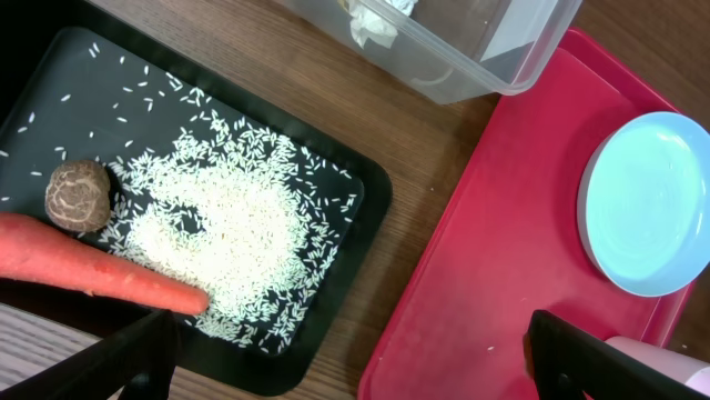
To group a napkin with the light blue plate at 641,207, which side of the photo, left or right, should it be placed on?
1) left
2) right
2
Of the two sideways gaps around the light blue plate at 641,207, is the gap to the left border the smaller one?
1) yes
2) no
2
